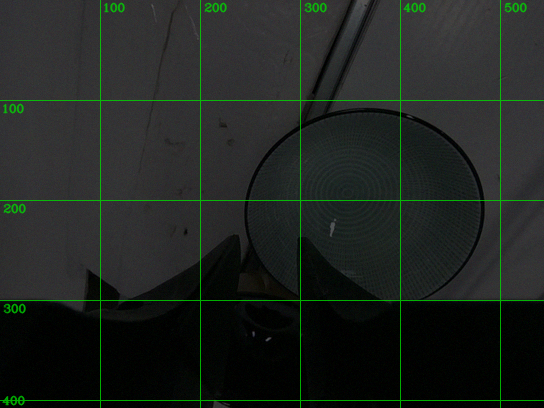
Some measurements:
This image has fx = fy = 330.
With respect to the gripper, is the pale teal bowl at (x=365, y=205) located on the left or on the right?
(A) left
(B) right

(B) right

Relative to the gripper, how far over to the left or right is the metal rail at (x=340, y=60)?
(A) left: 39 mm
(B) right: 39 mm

(B) right: 39 mm

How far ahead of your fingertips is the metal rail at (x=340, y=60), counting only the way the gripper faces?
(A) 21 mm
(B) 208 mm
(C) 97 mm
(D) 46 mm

(C) 97 mm

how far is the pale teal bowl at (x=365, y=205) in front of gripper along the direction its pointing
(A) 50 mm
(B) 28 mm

(A) 50 mm

